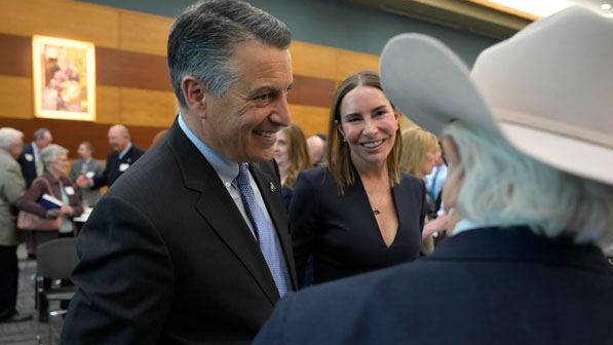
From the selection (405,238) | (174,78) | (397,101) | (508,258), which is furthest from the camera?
(405,238)

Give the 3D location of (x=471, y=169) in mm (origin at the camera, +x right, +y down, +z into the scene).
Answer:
(237, -4, 695)

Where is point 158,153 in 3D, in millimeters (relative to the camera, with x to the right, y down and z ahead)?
(-369, -47, 1268)

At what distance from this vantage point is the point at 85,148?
25.2ft

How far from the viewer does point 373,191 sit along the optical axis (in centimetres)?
209

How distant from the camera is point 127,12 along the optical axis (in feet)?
26.8

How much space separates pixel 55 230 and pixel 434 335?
5.32 metres

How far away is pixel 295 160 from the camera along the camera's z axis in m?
3.48

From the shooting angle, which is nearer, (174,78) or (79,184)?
(174,78)

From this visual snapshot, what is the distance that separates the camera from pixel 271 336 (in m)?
0.67

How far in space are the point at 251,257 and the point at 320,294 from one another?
0.57 m

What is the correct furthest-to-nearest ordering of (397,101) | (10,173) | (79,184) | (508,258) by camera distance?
1. (79,184)
2. (10,173)
3. (397,101)
4. (508,258)

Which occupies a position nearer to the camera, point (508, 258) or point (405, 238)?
point (508, 258)

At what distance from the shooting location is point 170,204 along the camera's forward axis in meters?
1.14

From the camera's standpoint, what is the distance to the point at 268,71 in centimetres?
132

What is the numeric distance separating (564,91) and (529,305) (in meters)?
0.30

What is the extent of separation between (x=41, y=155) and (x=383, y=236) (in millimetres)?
4879

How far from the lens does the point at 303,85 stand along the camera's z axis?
9957 millimetres

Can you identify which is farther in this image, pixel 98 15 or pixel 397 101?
pixel 98 15

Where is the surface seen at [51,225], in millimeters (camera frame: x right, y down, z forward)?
(-2534, 532, 5095)

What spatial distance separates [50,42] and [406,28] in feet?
22.6

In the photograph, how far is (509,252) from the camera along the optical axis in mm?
639

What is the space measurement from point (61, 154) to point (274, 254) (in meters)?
4.53
